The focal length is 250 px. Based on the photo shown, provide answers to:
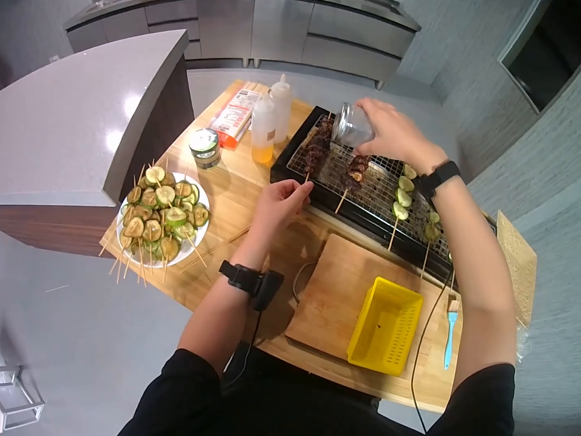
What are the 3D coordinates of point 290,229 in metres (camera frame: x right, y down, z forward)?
(0.000, 0.024, 0.507)

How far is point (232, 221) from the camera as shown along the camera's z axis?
0.496 m

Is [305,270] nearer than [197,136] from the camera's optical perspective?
Yes

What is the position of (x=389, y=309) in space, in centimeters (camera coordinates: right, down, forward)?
(20.2, 18.0, 45.0)

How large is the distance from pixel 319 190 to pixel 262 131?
174 mm

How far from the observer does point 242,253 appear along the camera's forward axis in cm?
39.0

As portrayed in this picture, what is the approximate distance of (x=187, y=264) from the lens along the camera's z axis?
0.448 metres

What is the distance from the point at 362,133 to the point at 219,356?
1.512 feet

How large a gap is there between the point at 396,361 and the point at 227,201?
467 millimetres

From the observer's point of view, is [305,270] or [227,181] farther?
[227,181]

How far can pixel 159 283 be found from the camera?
0.417m

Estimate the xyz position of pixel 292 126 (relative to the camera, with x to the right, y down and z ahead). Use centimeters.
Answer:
(0.7, -24.2, 62.9)

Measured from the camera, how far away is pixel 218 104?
620 millimetres

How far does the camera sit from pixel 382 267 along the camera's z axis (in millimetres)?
486

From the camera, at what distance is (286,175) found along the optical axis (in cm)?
48.7

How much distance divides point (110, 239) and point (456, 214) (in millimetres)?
644

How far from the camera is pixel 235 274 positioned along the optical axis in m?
0.378

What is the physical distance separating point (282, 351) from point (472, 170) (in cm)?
208.7

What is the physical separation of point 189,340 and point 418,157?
0.444 metres

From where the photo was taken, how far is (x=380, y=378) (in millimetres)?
400
